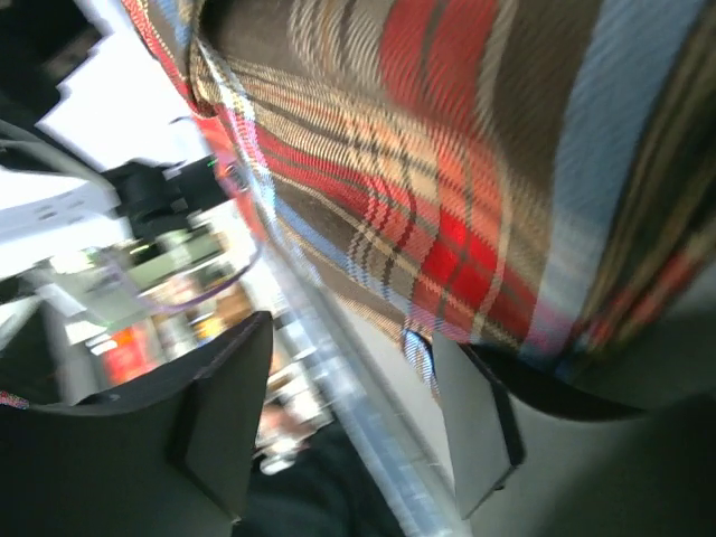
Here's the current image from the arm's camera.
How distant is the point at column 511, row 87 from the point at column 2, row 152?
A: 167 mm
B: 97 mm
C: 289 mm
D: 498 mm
C
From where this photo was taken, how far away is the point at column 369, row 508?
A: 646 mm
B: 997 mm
B
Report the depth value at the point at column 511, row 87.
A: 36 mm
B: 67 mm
B
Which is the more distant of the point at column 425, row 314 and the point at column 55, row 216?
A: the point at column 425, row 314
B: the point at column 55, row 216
B
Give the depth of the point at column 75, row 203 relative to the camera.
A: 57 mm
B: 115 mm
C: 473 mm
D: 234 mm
C
